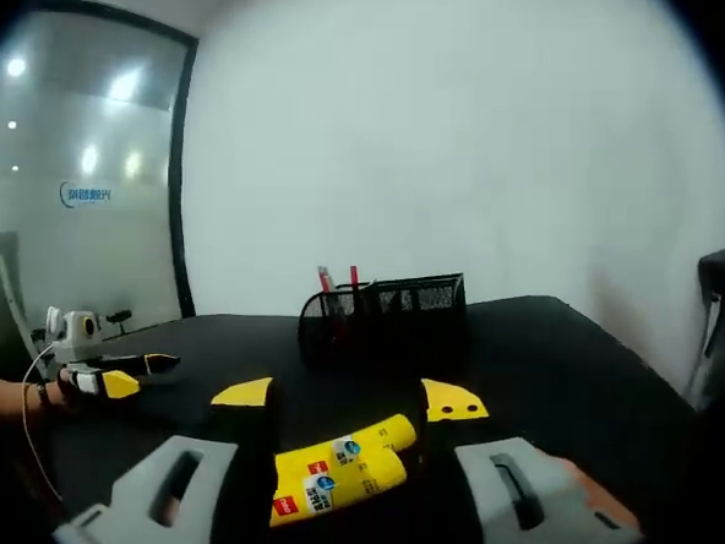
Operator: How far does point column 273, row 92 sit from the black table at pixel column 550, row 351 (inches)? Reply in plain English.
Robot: I get 37.7 inches.
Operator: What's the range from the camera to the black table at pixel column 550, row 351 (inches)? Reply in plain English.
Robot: 9.9 inches.
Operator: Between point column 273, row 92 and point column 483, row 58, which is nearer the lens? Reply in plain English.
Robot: Pretty sure it's point column 483, row 58.
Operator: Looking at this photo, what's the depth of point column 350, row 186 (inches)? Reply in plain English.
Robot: The depth is 24.6 inches.
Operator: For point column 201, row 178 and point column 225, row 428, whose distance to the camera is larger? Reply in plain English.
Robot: I think point column 201, row 178.
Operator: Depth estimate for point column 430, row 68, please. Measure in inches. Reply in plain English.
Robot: 19.8 inches or so.
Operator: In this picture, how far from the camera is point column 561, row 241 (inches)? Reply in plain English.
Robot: 18.2 inches.
